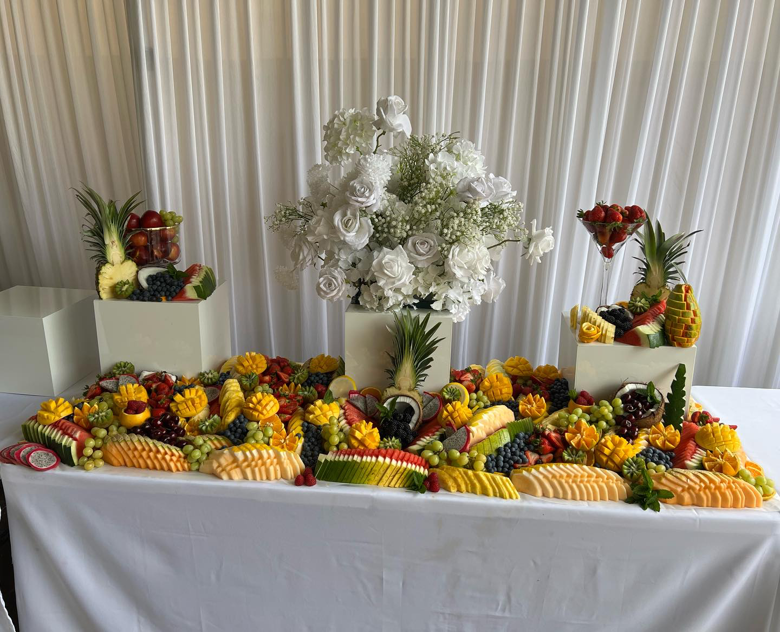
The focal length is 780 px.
Input: If you measured the whole pineapple located at (108, 240) with a tape, what would you get along its longest side?
A) 3 ft
B) 2 ft
C) 1 ft
Output: C
Input: Using depth, how far is the short white riser box located at (164, 334) from the tall white pedestal box located at (618, 364)?
A) 4 ft
B) 9 ft
Output: A
Input: In three-dimensional space, how far apart are the whole pineapple located at (108, 240) and the martini glass located at (609, 245)?
A) 5 ft
B) 2 ft
C) 3 ft
Output: A
Input: Give me the depth of the whole pineapple located at (108, 240).
A) 7 ft
B) 5 ft
C) 11 ft
Output: A
